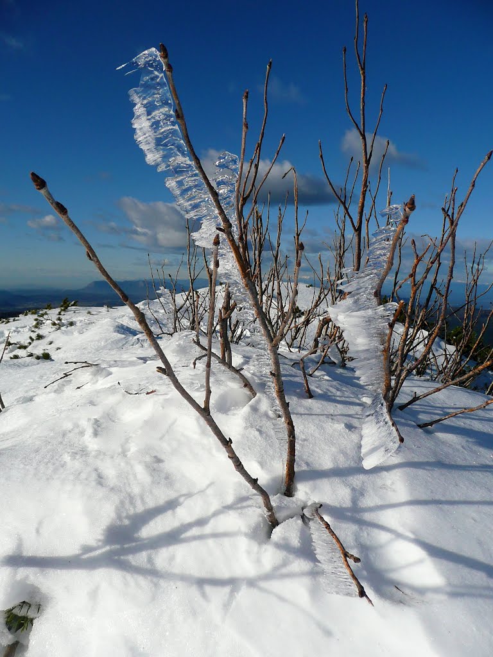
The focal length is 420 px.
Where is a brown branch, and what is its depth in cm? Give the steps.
Position in the image: (160, 351)
Edges: (33, 172), (275, 525)
Size in pixels = √((275 − 33)² + (525 − 172)²) = 428 px
Physical size ≈ 45.2 cm
Depth = focal length × physical size / size in pixels = 420 × 45.2 / 428 = 44.4 cm
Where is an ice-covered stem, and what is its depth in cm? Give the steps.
Position in the image: (245, 280)
Edges: (163, 47), (291, 493)
Size in pixels = √((291 − 163)² + (493 − 47)²) = 464 px
Physical size ≈ 48.7 cm
Depth = focal length × physical size / size in pixels = 420 × 48.7 / 464 = 44.1 cm
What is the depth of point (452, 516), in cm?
53.3
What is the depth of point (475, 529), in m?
0.52
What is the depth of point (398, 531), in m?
0.52
